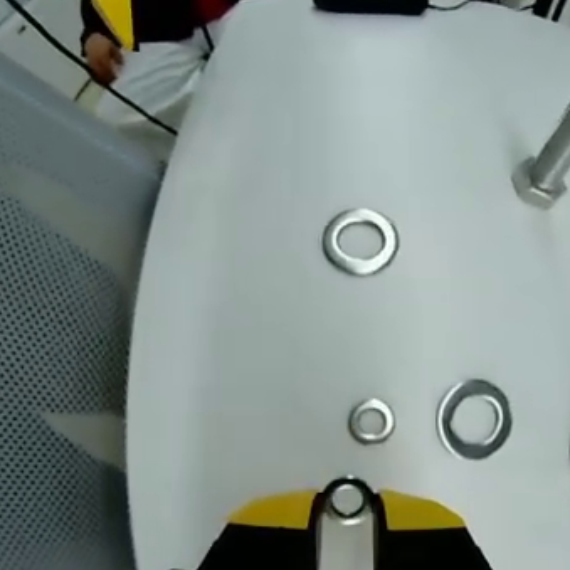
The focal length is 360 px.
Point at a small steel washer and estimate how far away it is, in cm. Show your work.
Location: (370, 217)
Edges: (323, 242), (397, 242)
Apparent size = 397 - 323 = 74 px
Physical size ~ 3.6 cm
Distance = focal length * physical size / apparent size = 360 * 3.6 / 74 = 17.5 cm
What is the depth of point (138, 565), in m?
0.13
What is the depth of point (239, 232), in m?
0.17
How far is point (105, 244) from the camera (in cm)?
16.6
